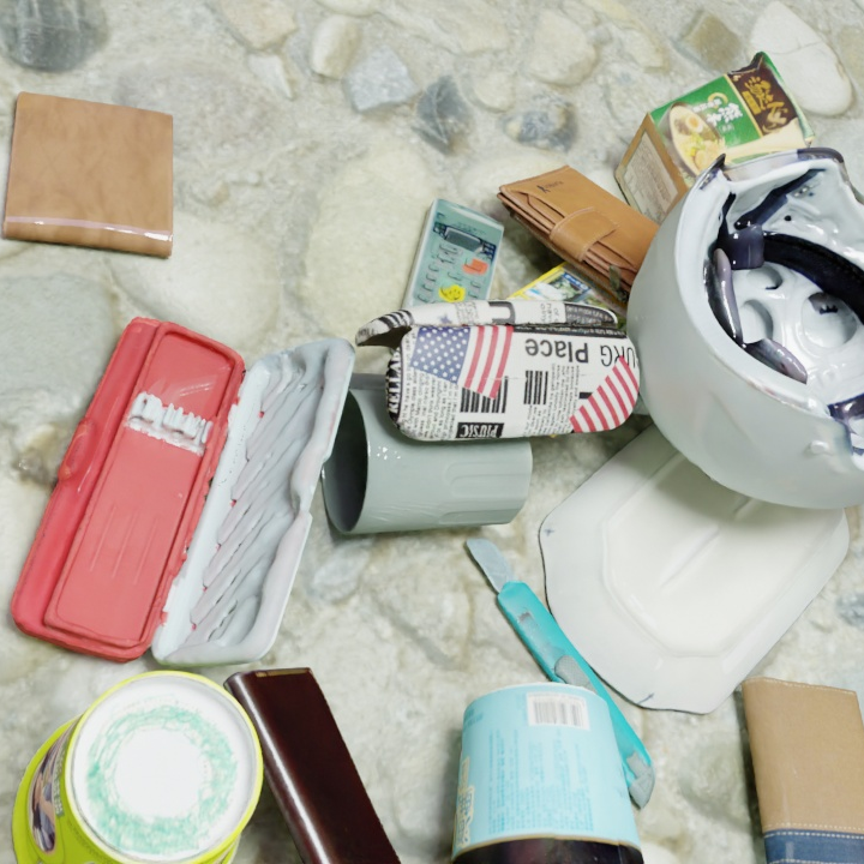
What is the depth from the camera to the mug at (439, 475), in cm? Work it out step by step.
Edge pixels: (322, 470), (532, 470)
Physical size across the view ≈ 12.6 cm
Size in pixels = 532 - 322 = 210 px
Focal length ≈ 1100 px
Distance = focal length · physical size / size in pixels = 1100 · 12.6 / 210 = 66.0 cm
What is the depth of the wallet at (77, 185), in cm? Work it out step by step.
Edge pixels: (8, 164), (172, 185)
Physical size across the view ≈ 10.5 cm
Size in pixels = √((172 - 8)² + (185 - 164)²) = 165 px
Distance = focal length · physical size / size in pixels = 1100 · 10.5 / 165 = 70.0 cm
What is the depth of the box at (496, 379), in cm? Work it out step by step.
Edge pixels: (385, 375), (638, 363)
Physical size across the view ≈ 14.4 cm
Size in pixels = √((638 - 385)² + (375 - 363)²) = 253 px
Distance = focal length · physical size / size in pixels = 1100 · 14.4 / 253 = 62.6 cm
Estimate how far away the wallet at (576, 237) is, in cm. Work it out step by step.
Edge pixels: (500, 186), (629, 291)
Physical size across the view ≈ 11.8 cm
Size in pixels = √((629 - 500)² + (291 - 186)²) = 166 px
Distance = focal length · physical size / size in pixels = 1100 · 11.8 / 166 = 78.2 cm
